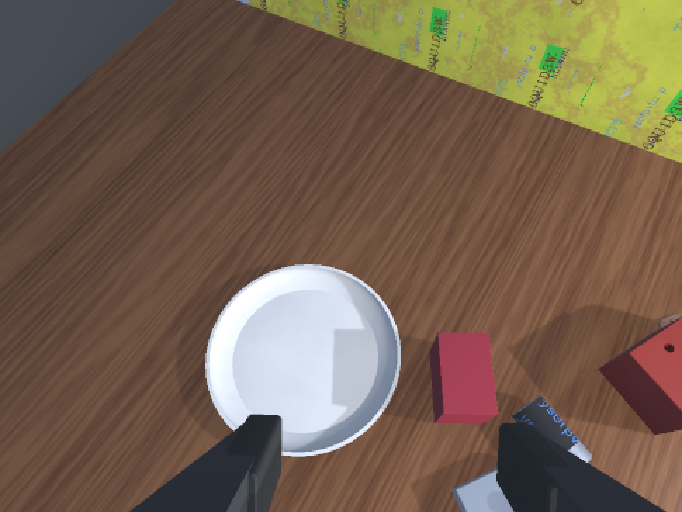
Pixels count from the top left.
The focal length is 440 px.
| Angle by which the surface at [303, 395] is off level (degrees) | 0 |
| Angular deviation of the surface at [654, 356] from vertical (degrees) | 90 |
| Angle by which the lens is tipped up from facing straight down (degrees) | 29 |
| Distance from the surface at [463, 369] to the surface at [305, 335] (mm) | 162 |
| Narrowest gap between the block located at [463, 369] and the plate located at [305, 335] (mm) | 30 |
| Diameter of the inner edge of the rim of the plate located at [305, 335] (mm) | 184 |
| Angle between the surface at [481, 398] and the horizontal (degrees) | 0 |
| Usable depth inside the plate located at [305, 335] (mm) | 17 |
